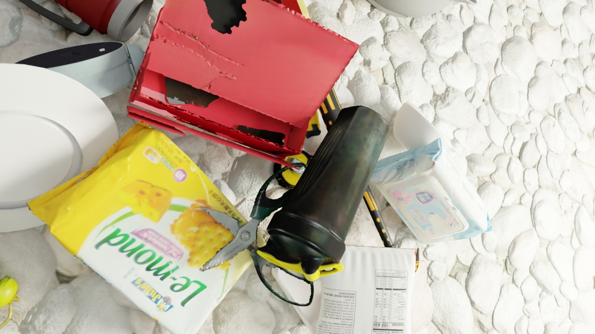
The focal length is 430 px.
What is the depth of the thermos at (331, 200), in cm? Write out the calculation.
Opposite edges: (367, 107), (288, 263)
Actual size across the view ~ 21.8 cm
Apparent size = sqrt((367 - 288)**2 + (263 - 107)**2) = 175 px
Distance = focal length * actual size / apparent size = 430 * 21.8 / 175 = 53.6 cm
